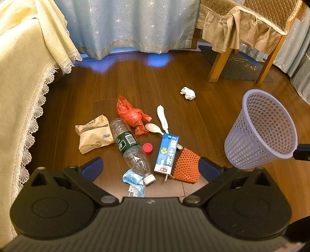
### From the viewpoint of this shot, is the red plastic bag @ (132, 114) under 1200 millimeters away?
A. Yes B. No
A.

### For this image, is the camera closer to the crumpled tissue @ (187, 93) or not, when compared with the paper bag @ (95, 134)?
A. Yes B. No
B.

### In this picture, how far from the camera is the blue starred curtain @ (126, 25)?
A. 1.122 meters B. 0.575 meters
B.

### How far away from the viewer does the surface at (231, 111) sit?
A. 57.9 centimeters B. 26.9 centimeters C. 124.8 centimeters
A.

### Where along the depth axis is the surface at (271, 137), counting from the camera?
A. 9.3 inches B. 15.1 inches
B.

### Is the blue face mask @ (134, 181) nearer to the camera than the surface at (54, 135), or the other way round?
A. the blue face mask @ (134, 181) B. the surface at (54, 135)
A.

